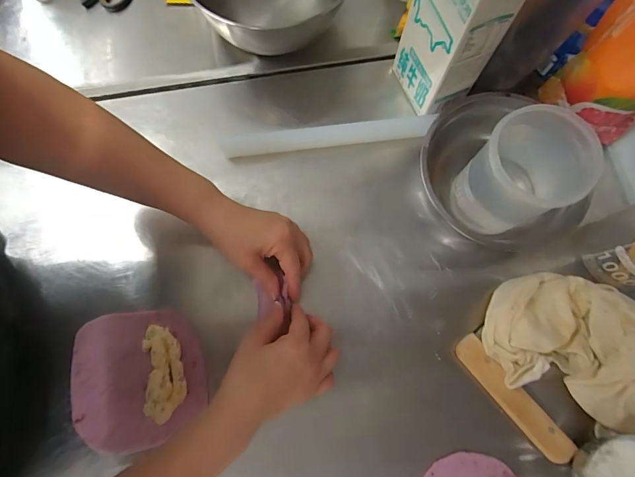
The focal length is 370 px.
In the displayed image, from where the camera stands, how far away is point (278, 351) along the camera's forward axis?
33.4 centimetres

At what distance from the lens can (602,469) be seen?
0.366 meters

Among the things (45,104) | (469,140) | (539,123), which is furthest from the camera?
(469,140)

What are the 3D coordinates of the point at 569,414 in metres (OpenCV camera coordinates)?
(0.279, 0.195, 0.413)

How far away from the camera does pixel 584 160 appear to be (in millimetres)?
353

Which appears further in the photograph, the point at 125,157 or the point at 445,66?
the point at 445,66

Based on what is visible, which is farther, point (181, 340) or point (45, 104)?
point (181, 340)

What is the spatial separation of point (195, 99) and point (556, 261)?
0.527 m

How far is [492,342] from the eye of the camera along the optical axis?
0.396 meters

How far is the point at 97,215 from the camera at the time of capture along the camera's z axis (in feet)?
2.205

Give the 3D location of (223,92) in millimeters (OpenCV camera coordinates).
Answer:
(-128, -199, 509)

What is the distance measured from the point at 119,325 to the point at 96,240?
0.322 m

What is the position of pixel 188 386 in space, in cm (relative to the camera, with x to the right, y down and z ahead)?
(-14.1, 16.2, 40.8)

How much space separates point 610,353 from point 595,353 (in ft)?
0.039

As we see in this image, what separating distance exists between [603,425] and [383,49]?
514 mm

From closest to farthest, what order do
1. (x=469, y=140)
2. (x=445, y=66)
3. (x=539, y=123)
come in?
(x=539, y=123) → (x=445, y=66) → (x=469, y=140)

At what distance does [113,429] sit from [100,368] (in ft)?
0.216

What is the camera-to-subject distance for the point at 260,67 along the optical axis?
0.512 meters

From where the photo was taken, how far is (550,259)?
19.31 inches

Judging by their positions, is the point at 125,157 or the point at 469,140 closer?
the point at 125,157

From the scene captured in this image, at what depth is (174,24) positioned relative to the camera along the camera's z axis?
536mm

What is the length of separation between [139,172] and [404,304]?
0.309 meters

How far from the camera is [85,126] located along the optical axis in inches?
12.02
